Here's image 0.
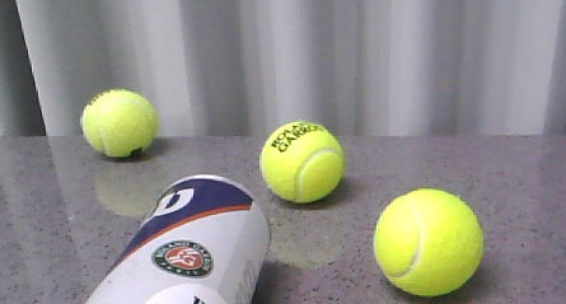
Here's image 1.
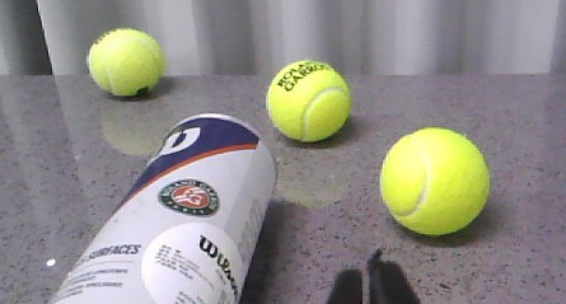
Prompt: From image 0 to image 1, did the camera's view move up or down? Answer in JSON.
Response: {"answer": "down"}

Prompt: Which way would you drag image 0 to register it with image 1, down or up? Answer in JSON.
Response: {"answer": "up"}

